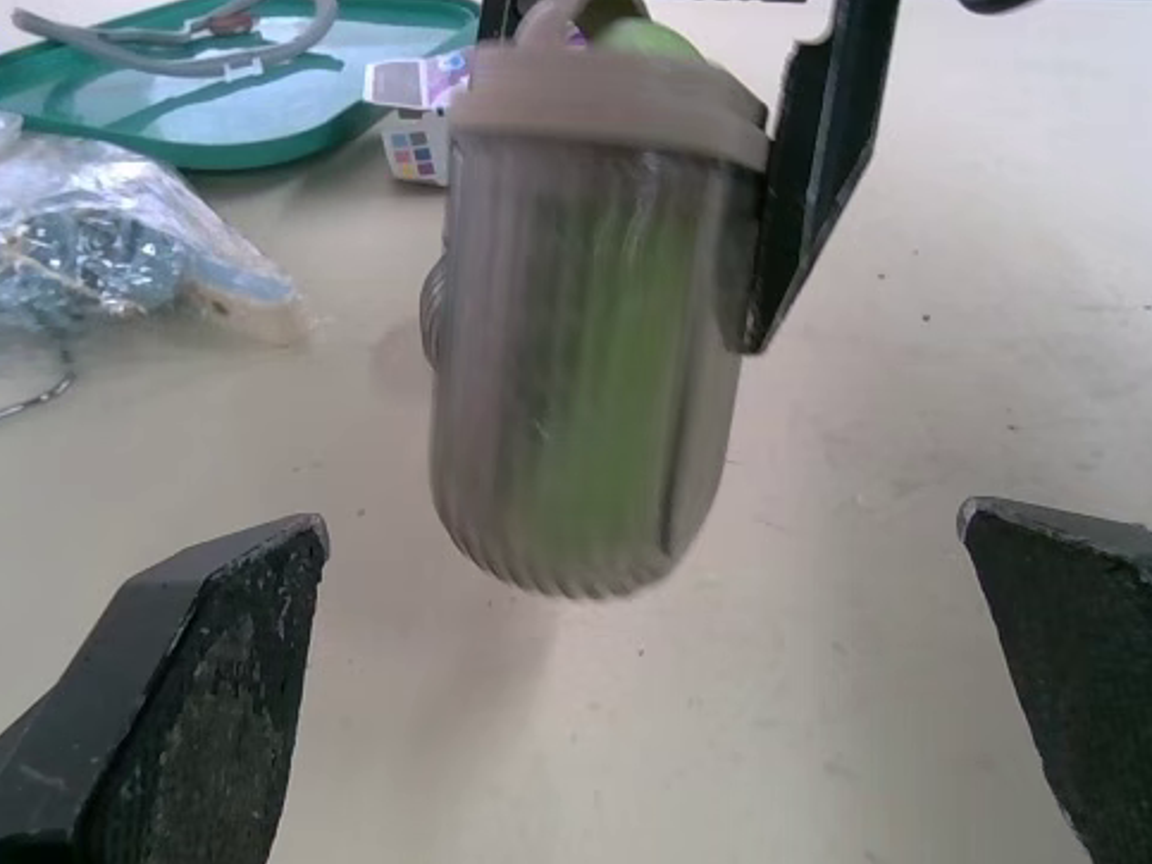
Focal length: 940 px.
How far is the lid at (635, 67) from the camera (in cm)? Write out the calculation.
Actual size ≈ 3.8 cm
Edges: (478, 47), (736, 80)
Size in the image = √((736 − 478)² + (80 − 47)²) = 260 px
Distance from the camera = focal length × actual size ÷ size in the image = 940 × 3.8 ÷ 260 = 13.7 cm
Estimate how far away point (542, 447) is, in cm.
14.2
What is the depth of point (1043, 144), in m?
0.386
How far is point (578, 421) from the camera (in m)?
0.140
